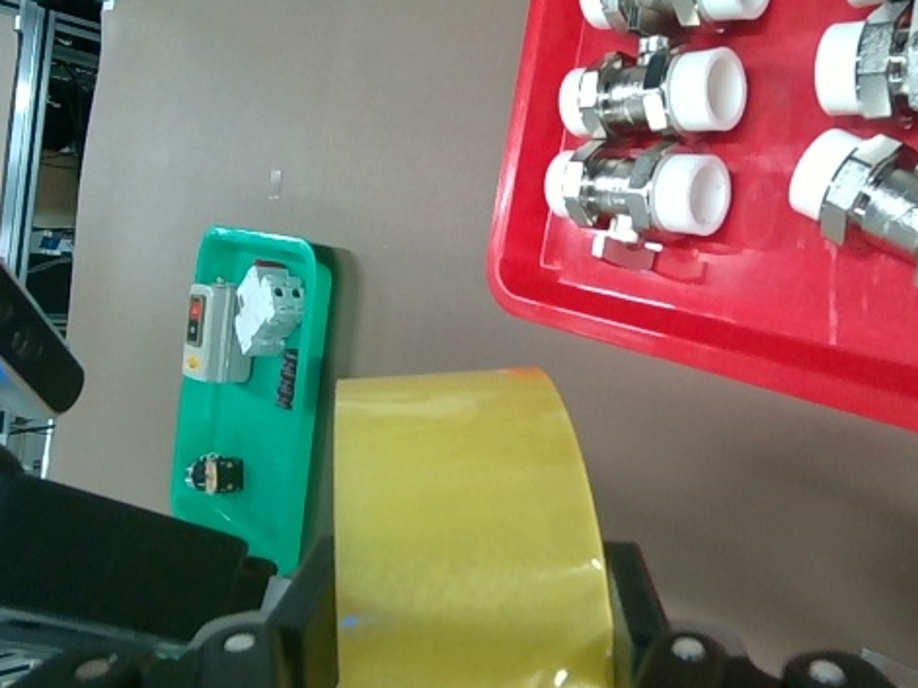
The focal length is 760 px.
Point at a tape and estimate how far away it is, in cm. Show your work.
Position in the image: (472, 575)
Edges: (338, 575), (605, 568)
Span in pixels = √((605 − 338)² + (575 − 568)²) = 267 px
True span ≈ 5.1 cm
Depth = focal length × true span / span in pixels = 760 × 5.1 / 267 = 14.5 cm
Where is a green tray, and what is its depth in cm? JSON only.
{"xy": [232, 420], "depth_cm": 80.6}
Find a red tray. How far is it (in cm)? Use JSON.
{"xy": [770, 306], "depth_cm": 38.4}
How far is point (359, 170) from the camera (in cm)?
66.7
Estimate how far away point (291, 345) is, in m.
0.712
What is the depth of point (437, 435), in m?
0.163
